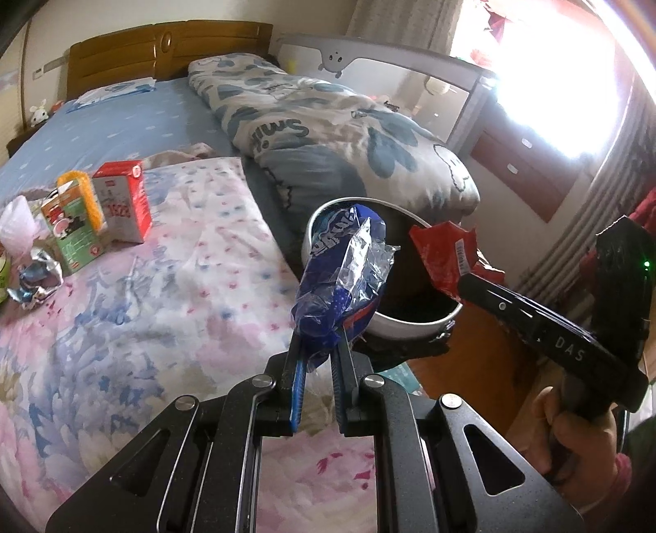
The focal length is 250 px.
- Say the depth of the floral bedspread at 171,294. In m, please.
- About 0.19 m.
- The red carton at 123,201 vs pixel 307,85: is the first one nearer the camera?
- Yes.
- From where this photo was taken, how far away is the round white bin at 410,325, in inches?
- About 8 in.
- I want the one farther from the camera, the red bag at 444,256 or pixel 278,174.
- Pixel 278,174.
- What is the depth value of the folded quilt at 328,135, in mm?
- About 429 mm.
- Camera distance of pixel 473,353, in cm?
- About 102 cm.
